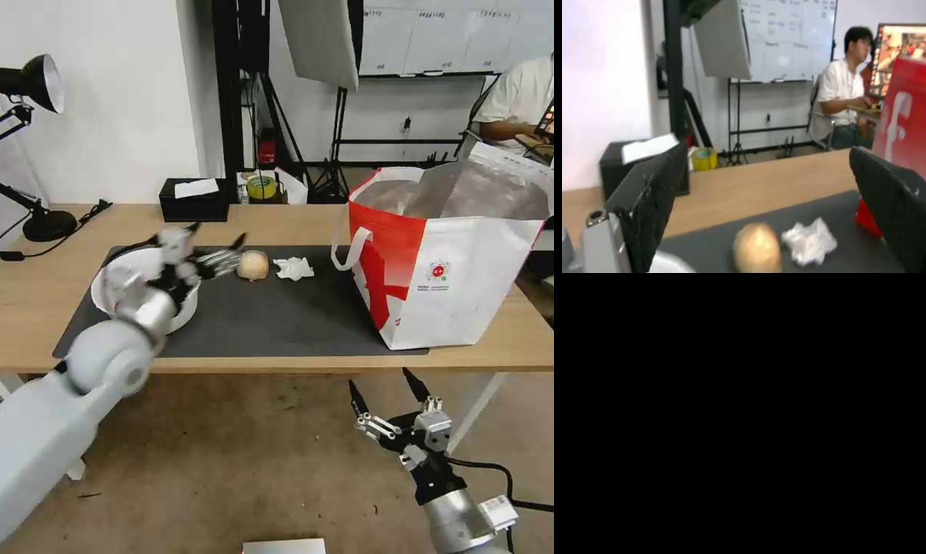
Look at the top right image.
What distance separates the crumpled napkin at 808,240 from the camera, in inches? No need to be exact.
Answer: 15 in
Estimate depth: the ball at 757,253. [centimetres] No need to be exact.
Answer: 34 cm
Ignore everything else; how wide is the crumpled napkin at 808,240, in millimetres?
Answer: 85 mm
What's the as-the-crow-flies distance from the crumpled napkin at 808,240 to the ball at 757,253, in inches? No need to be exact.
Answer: 4 in
